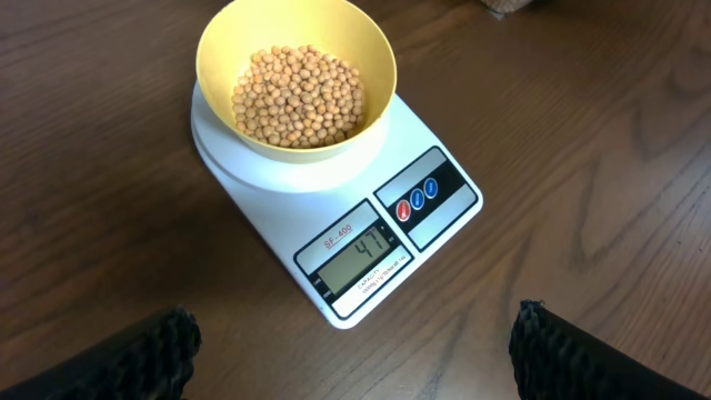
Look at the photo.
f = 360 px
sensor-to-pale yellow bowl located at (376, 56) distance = 247 mm
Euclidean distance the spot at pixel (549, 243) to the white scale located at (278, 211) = 220 mm
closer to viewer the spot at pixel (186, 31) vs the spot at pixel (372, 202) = the spot at pixel (372, 202)
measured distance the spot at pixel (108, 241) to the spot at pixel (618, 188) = 420 mm
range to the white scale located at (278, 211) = 249 mm
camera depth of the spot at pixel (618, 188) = 327 mm
